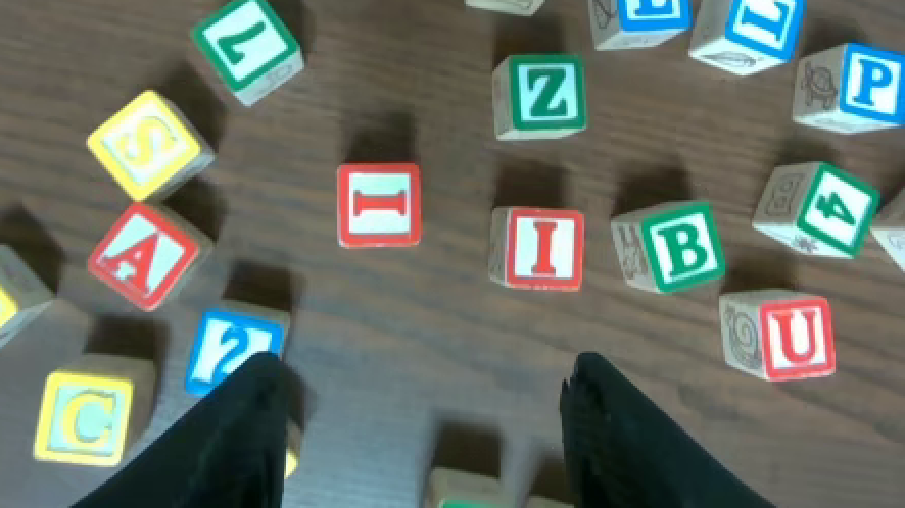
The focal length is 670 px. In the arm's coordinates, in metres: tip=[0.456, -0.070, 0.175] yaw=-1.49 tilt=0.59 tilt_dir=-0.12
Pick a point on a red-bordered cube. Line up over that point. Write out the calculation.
Red-bordered cube: pixel (380, 221)
Spot straight below the gripper: (358, 290)
Error right in the picture ≈ 0.006 m
Error up in the picture ≈ 0.028 m
Picture right, in the arm's axes = (cos(yaw), sin(yaw)) = (cos(-1.49), sin(-1.49)) = (0.081, -0.997)
Picture up, in the arm's axes = (-sin(yaw), cos(yaw)) = (0.997, 0.081)
Move = error right * picture right + error up * picture up = 0.006 * (0.081, -0.997) + 0.028 * (0.997, 0.081) = (0.028, -0.004) m
Goal = tip + move = (0.456, -0.070) + (0.028, -0.004) = (0.484, -0.074) m
Distance to move = sqrt(0.028^2 + (-0.004)^2) = 0.028 m
Lined up before moving (within 0.02 m)? 0.028 >= 0.02, so no
